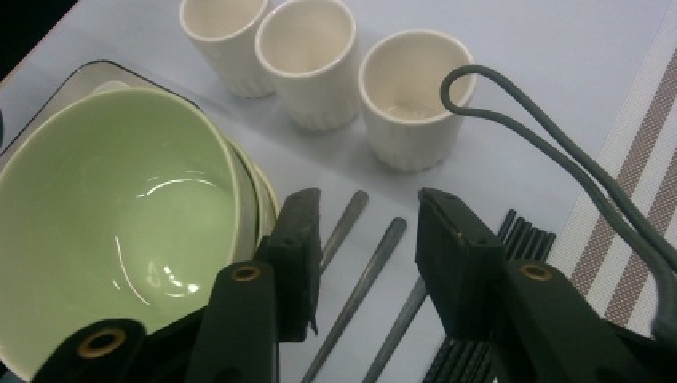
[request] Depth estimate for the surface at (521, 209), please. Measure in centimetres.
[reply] 22.0 cm.
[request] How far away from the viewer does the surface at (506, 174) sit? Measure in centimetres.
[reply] 22.8 cm.
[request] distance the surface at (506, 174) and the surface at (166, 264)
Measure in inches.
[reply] 8.5 in.
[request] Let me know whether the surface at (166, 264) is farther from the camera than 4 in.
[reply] Yes.
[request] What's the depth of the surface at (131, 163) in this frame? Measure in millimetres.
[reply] 184 mm.
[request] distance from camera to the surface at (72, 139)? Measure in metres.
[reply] 0.165 m.
